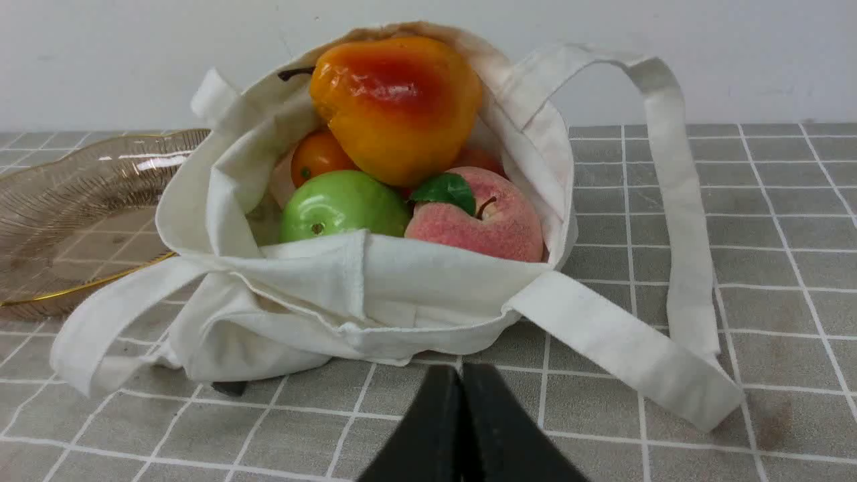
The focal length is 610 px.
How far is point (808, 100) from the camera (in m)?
0.481
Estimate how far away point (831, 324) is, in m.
0.315
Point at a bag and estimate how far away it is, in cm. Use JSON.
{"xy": [361, 295], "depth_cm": 28.3}
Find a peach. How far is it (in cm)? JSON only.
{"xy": [501, 233], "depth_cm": 30.4}
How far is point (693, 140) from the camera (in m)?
0.480
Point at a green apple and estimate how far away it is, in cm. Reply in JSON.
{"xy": [343, 203], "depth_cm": 30.8}
